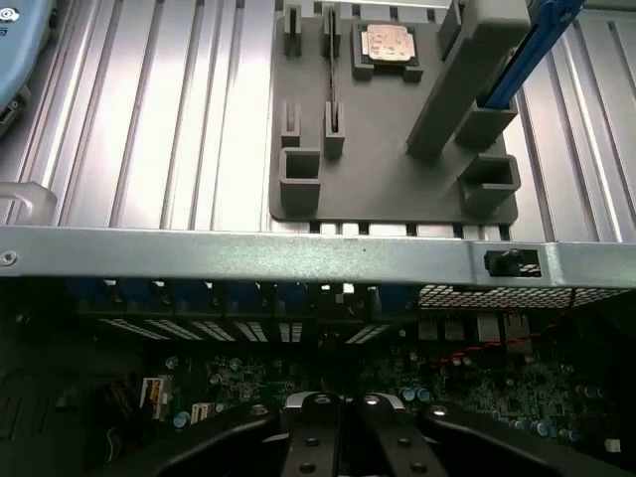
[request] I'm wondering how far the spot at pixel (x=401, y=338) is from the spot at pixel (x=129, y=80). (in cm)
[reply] roughly 33.3 centimetres
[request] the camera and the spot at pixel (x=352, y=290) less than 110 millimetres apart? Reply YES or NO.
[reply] NO
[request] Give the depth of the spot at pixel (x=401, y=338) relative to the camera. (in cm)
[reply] Approximately 27.2 centimetres.
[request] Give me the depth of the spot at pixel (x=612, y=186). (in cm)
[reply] Its depth is about 35.3 centimetres.
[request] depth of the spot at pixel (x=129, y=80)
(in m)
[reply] Roughly 0.363 metres.
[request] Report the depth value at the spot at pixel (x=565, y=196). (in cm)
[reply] Depth: 34.6 centimetres.
